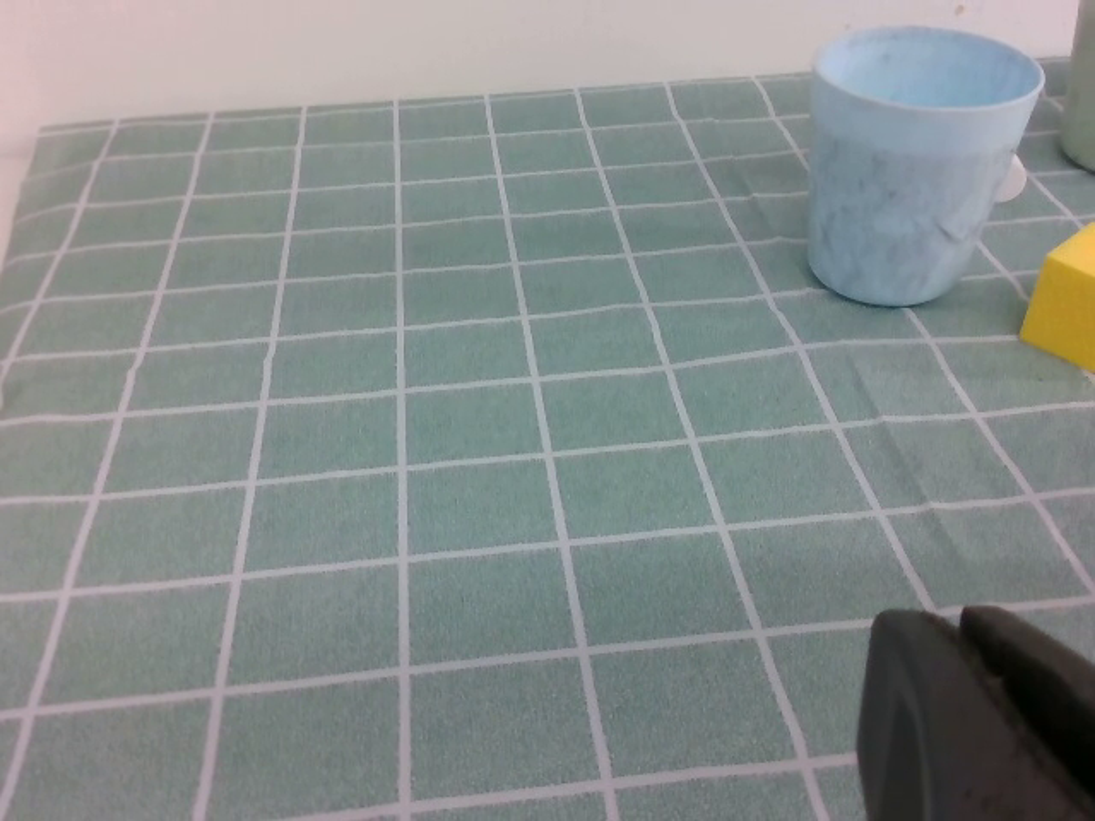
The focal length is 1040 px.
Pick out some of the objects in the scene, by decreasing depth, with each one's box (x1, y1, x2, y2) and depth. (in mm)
white round object: [996, 156, 1027, 202], 476 mm
light blue cup: [808, 27, 1044, 306], 348 mm

